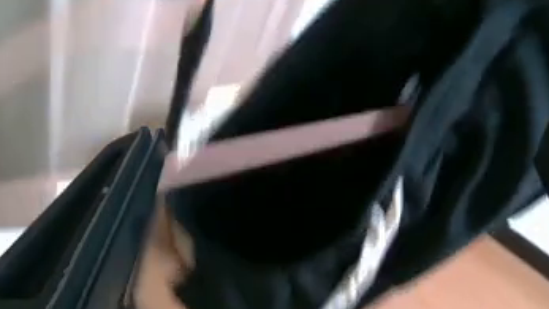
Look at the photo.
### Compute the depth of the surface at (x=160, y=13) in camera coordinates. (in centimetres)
101.7

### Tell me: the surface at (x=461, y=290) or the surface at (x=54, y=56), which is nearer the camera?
surface at (x=54, y=56)

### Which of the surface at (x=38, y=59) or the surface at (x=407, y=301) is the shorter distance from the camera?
surface at (x=38, y=59)

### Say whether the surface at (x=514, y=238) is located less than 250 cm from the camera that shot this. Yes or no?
Yes

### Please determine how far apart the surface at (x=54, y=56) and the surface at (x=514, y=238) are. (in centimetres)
151.2

